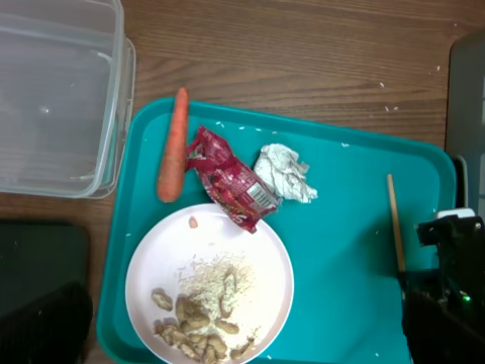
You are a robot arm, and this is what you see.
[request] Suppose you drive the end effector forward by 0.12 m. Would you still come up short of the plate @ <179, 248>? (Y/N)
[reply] Y.
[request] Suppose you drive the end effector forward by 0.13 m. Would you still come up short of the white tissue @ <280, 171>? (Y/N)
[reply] Y.
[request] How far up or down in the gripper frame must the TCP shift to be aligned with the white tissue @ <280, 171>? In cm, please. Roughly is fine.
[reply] Go 8 cm down.
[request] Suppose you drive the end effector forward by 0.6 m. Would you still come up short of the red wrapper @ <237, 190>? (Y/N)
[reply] N.
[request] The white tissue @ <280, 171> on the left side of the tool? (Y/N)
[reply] N.
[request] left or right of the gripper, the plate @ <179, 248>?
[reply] Left, judging by the image.
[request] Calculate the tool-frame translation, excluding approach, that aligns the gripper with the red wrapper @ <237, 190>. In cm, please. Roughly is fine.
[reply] You'd move 1 cm to the left and 10 cm down.
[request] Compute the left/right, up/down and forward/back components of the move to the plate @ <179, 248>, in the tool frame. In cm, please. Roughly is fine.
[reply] The fingertips will meet the plate @ <179, 248> after a gripper-frame move of 8 cm to the left, 16 cm down and 23 cm forward.
